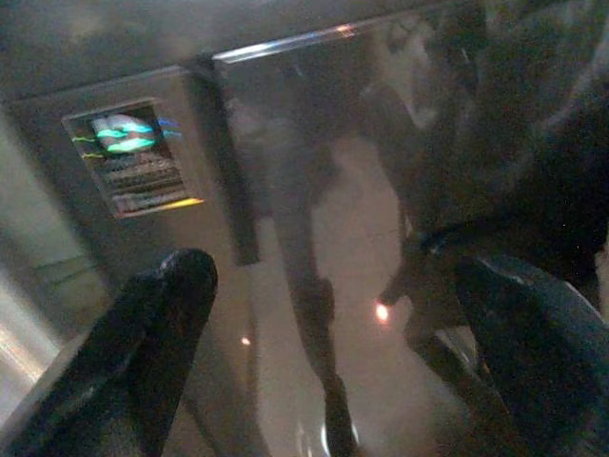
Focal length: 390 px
1. What's the distance to pixel column 244, row 158 from the camera position in centimeters?
20.5 centimeters
2. Please identify which of pixel column 195, row 188 and pixel column 97, row 378 is nearest the camera.
pixel column 97, row 378
3. I want to know how far pixel column 74, row 22 is from the camera. In centimeters, please.
16.1 centimeters
4. distance pixel column 244, row 158 and pixel column 195, row 188
In centimeters, please.
3.1 centimeters
5. camera distance: pixel column 280, row 168 less than pixel column 174, row 399? Reply YES or NO.
NO
